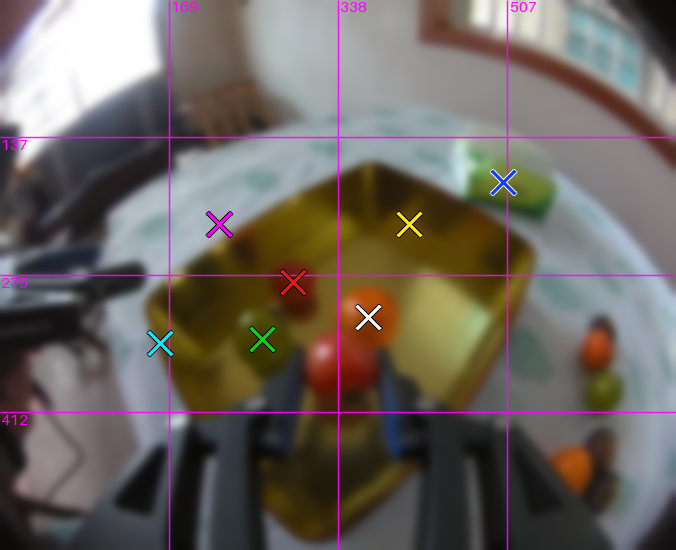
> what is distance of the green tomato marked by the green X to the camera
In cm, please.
14.4 centimetres
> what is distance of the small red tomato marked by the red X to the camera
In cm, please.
17.5 centimetres
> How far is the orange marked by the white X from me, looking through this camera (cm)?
14.8 centimetres
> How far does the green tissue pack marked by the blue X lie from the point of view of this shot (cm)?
24.2 centimetres
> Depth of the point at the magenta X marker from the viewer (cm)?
25.5 centimetres
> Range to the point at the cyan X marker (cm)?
12.5 centimetres
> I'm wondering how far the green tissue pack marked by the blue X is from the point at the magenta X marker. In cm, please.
32.7 centimetres
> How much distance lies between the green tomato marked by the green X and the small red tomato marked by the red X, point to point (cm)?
4.7 centimetres
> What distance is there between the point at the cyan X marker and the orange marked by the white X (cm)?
12.5 centimetres
